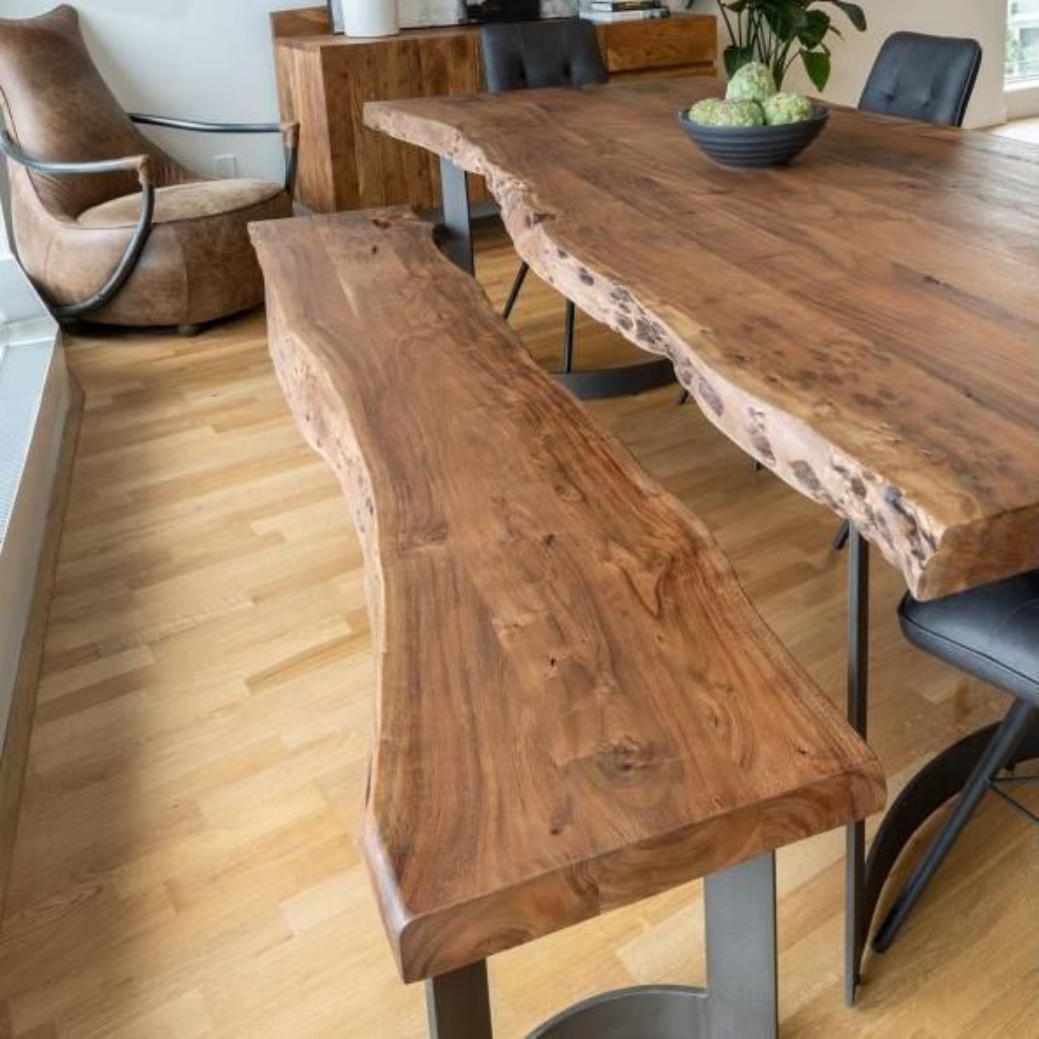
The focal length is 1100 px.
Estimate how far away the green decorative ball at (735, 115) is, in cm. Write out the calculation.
Endpoints: (714, 113), (763, 113)
Real size: about 8.7 cm
Size in the image = 763 - 714 = 49 px
Distance from the camera = focal length * real size / size in the image = 1100 * 8.7 / 49 = 195.3 cm
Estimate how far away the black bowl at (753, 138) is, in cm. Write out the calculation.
Endpoints: (679, 123), (828, 119)
Real size: about 26.7 cm
Size in the image = sqrt((828 - 679)^2 + (123 - 119)^2) = 149 px
Distance from the camera = focal length * real size / size in the image = 1100 * 26.7 / 149 = 197.1 cm
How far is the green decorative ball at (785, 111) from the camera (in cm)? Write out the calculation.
Endpoints: (763, 111), (813, 105)
Real size: about 9.0 cm
Size in the image = sqrt((813 - 763)^2 + (111 - 105)^2) = 50 px
Distance from the camera = focal length * real size / size in the image = 1100 * 9.0 / 50 = 198.0 cm
